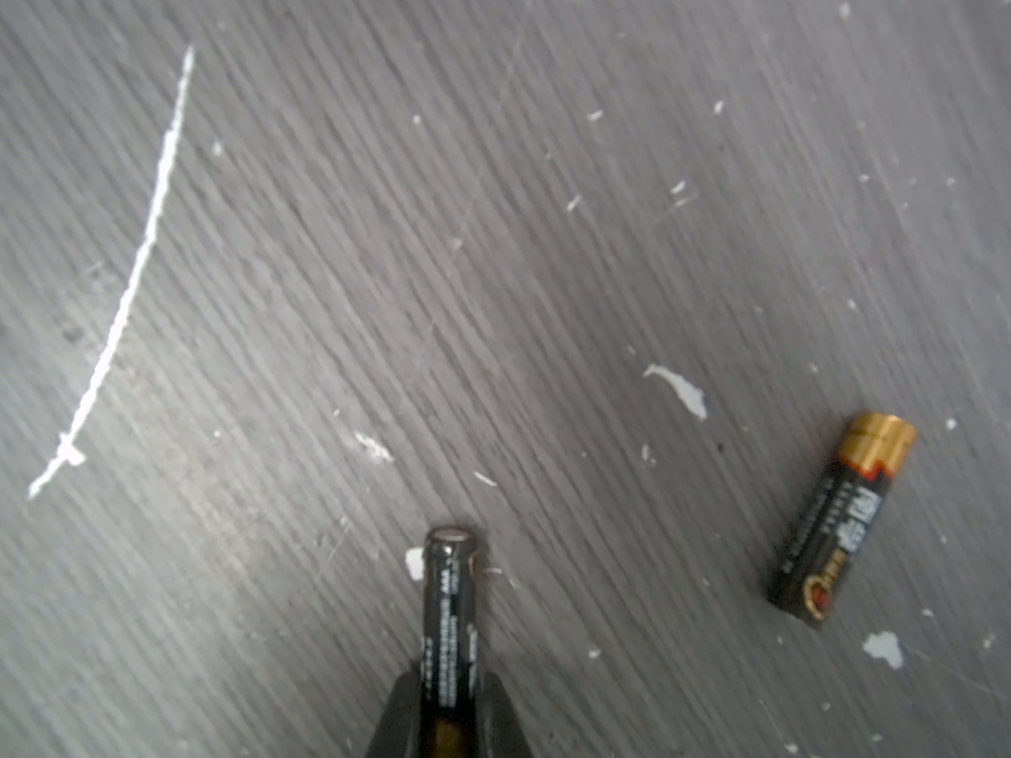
Suppose a fan blew on the loose battery at pixel (841, 516) from the side that faces the centre of the picture. Which way would it get pushed, right or left?
Right

As the camera sees it, on which side, right or left, is the loose battery at pixel (841, 516) free to be touched without a sideways swipe also catching the held battery at pixel (448, 620)?
Right

